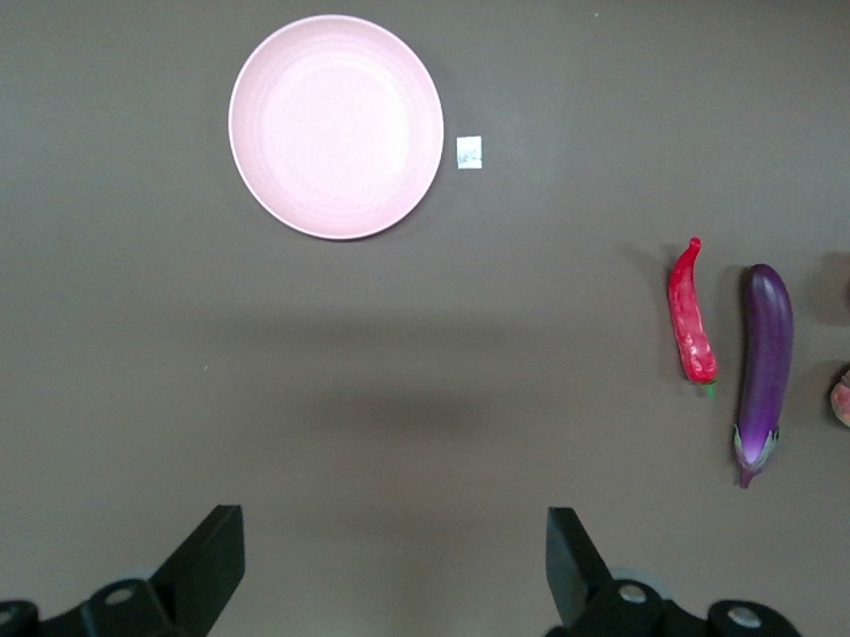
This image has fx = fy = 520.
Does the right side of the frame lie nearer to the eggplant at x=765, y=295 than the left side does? yes
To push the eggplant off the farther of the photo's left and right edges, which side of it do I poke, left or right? right
